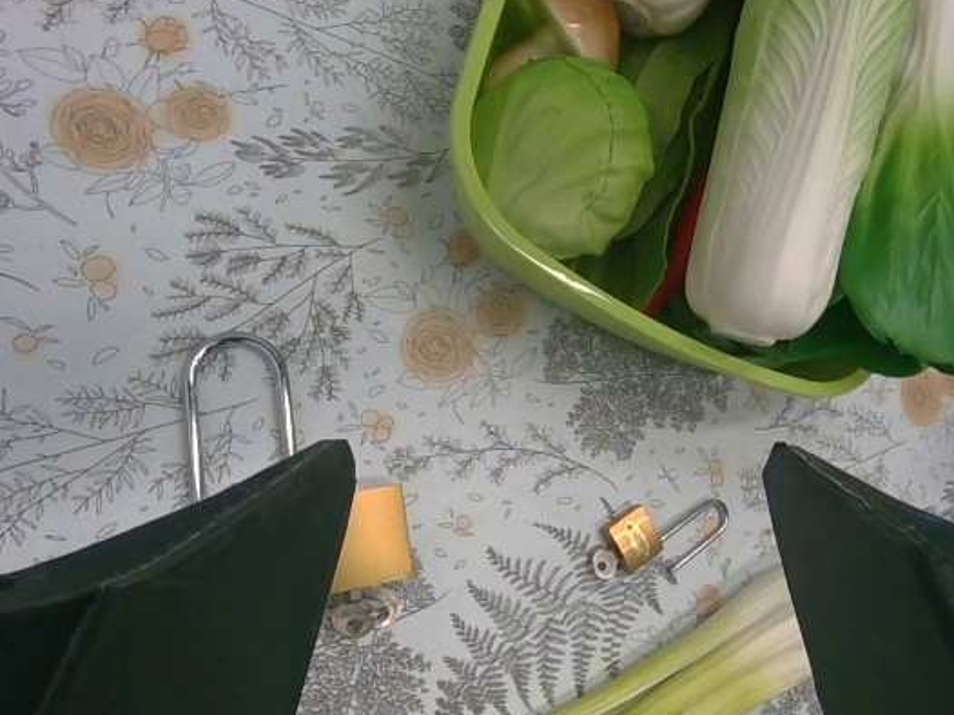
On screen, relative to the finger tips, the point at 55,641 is lower.
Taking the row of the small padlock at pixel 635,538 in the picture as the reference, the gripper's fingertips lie above it.
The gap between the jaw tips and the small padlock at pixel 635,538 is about 26 cm.
